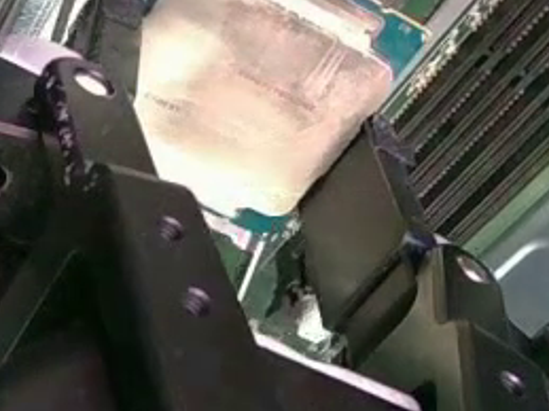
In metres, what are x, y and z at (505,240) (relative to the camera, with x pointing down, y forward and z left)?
(0.009, 0.224, -0.059)

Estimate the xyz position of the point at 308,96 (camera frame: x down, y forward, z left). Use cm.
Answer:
(-1.9, 14.4, -0.6)

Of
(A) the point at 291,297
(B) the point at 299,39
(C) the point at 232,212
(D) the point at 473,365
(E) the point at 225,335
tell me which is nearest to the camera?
(E) the point at 225,335

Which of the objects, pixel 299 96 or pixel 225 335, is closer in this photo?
pixel 225 335

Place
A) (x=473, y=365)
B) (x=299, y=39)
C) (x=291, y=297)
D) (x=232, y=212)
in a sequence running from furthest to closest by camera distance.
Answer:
1. (x=291, y=297)
2. (x=232, y=212)
3. (x=299, y=39)
4. (x=473, y=365)

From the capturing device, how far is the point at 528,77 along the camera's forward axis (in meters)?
0.194

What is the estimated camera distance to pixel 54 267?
92 millimetres

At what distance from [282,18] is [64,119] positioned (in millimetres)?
48

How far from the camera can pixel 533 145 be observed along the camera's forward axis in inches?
8.14

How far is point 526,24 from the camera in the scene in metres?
0.186

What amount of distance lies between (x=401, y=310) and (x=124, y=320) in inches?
2.20

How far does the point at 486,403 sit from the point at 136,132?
5.1 centimetres

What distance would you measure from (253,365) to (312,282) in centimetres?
7.0

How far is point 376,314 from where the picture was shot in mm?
127

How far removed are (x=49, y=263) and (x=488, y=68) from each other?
12.9 centimetres

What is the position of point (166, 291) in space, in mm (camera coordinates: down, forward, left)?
(8, 77, 10)

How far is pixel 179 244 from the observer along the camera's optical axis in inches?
3.32

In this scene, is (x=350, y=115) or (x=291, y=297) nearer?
(x=350, y=115)

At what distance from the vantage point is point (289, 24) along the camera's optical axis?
13.5 centimetres

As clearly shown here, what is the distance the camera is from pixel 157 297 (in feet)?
0.249

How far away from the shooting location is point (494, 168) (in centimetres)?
21.0

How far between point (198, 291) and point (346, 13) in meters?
0.074

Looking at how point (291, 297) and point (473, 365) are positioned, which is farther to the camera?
point (291, 297)
